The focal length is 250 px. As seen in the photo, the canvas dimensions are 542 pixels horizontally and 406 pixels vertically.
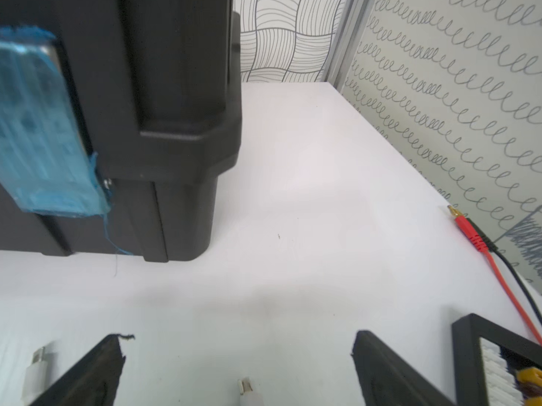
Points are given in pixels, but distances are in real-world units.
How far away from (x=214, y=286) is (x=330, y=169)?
7.59 inches

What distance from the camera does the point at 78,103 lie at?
8.2 centimetres

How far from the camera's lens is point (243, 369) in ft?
0.48

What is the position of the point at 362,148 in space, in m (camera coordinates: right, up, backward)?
(0.115, 0.066, -0.346)

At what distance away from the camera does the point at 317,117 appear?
0.38m

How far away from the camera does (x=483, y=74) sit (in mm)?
292

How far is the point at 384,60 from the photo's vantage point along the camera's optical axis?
404 mm

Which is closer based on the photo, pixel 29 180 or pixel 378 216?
pixel 29 180

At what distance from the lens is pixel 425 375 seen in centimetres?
17.2

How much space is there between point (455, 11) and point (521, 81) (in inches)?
4.27

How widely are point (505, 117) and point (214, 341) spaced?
0.33m

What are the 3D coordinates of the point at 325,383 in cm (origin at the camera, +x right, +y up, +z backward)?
(3.1, -10.2, -15.4)

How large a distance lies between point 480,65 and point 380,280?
0.24 meters

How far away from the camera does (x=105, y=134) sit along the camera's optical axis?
0.09 meters

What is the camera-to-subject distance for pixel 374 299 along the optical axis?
0.660 ft

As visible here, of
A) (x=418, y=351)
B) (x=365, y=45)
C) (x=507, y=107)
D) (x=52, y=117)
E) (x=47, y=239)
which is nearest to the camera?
(x=52, y=117)

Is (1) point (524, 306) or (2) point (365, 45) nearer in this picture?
(1) point (524, 306)

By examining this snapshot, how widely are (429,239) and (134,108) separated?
0.887 ft

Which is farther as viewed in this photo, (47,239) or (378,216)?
(378,216)

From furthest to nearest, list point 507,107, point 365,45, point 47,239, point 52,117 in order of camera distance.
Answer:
point 365,45 > point 507,107 > point 47,239 > point 52,117

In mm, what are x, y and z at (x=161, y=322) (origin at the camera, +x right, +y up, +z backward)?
(-72, -73, -152)

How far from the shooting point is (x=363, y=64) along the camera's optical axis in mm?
443

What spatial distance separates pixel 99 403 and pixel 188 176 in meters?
0.08
